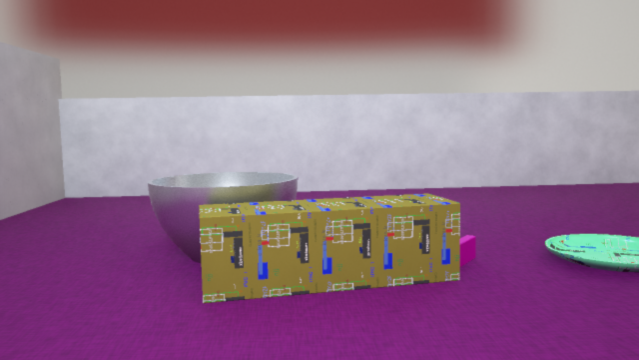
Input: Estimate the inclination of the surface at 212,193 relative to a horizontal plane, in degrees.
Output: 87°.
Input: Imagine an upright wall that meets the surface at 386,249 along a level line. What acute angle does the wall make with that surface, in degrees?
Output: 0°.
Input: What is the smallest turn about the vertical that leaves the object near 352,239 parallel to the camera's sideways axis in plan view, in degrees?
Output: 13°.
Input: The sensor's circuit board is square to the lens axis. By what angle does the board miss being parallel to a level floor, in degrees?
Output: 84°.
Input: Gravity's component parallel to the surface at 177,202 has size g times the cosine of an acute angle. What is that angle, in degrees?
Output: 9°.
